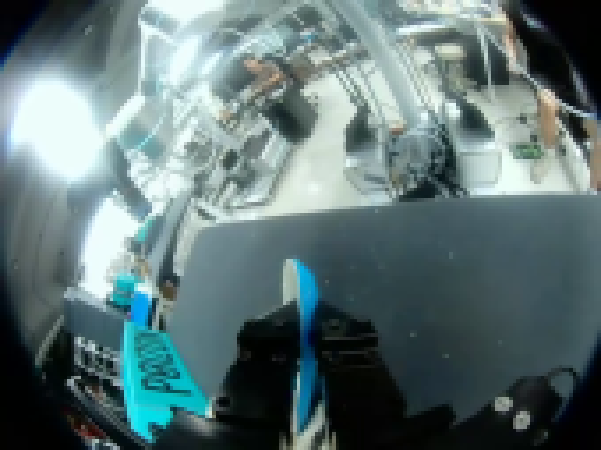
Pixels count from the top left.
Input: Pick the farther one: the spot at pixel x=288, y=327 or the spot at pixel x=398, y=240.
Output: spot at pixel x=398, y=240
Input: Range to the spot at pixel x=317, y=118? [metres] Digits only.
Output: 2.10
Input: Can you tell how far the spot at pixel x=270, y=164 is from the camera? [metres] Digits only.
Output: 1.81
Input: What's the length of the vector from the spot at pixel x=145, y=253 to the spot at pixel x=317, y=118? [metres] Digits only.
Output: 4.50
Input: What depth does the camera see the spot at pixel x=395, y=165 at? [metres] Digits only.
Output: 0.86
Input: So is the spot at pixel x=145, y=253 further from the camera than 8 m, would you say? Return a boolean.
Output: False
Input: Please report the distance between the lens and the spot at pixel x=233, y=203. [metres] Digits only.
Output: 2.21
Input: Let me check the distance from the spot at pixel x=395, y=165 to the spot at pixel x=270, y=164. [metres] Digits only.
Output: 1.27
